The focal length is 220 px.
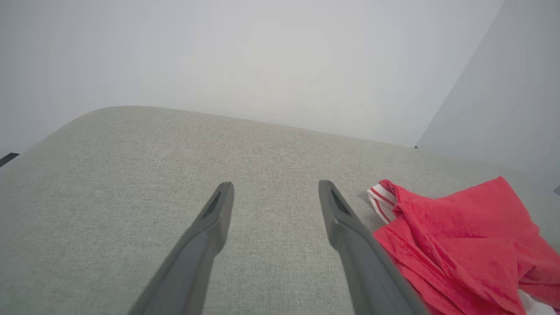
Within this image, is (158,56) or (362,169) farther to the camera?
(158,56)

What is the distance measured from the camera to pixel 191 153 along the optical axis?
0.295 meters

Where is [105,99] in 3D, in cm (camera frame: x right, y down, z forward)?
(-48.9, -14.4, 58.7)

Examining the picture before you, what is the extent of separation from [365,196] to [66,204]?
0.331 meters

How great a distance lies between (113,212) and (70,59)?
566 millimetres

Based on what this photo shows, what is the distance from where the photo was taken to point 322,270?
0.195 meters

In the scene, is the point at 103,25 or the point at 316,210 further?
the point at 103,25

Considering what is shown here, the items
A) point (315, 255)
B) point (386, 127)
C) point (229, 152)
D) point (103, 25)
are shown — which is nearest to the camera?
point (315, 255)

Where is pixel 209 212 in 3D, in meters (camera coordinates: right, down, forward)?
(-0.027, 0.023, 0.082)

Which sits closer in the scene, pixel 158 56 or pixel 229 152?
pixel 229 152

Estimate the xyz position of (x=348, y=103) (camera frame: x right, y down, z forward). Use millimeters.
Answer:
(204, -142, 635)

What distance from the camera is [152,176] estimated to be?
251 millimetres

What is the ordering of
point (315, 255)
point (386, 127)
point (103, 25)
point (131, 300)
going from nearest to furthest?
point (131, 300) < point (315, 255) < point (103, 25) < point (386, 127)

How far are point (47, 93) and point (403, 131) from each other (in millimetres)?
1054

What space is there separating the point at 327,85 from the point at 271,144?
346 millimetres

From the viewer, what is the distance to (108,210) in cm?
20.7

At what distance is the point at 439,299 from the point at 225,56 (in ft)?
1.927

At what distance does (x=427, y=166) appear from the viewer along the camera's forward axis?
352 mm

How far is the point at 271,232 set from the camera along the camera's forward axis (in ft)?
0.708

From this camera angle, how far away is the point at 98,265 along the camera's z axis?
0.552 feet

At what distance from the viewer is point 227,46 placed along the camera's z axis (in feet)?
1.742

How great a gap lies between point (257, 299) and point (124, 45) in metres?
0.628

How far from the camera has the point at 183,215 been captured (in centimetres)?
21.5
